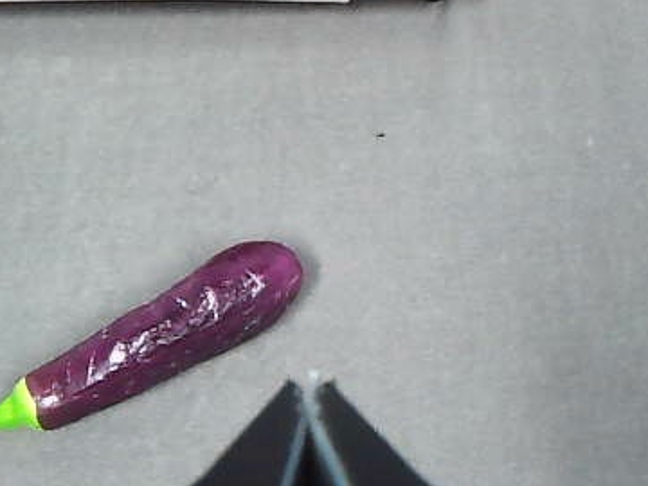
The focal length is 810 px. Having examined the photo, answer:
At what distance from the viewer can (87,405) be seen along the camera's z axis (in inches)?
14.92

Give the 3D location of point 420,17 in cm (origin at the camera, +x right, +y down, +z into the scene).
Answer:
(6.3, -14.7, 52.9)

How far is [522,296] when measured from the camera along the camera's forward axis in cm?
42.9

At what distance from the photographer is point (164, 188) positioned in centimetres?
46.9

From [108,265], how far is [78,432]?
9.3 centimetres

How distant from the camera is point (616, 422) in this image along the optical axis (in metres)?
0.39

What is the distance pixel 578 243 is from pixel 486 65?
13.4 cm

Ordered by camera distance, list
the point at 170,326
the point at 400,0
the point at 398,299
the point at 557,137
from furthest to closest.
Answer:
the point at 400,0 → the point at 557,137 → the point at 398,299 → the point at 170,326

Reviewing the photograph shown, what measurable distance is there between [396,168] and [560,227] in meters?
0.10

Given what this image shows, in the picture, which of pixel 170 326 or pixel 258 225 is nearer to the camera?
pixel 170 326

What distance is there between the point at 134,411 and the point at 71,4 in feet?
0.96

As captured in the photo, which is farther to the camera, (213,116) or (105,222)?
(213,116)

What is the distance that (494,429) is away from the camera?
1.291ft

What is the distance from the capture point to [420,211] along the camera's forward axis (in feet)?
1.50

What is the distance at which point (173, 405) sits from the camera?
0.40 meters

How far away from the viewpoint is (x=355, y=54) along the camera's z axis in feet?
1.69

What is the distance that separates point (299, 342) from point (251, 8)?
242mm

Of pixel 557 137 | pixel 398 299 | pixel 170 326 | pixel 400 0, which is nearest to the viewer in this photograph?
pixel 170 326

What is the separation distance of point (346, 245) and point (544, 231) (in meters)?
0.11

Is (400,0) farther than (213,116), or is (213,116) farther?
(400,0)

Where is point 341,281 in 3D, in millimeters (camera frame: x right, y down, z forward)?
(9, 21, 436)

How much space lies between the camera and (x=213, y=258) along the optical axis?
407mm

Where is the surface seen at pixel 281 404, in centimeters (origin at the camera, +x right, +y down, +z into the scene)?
(-0.6, 2.3, 11.7)
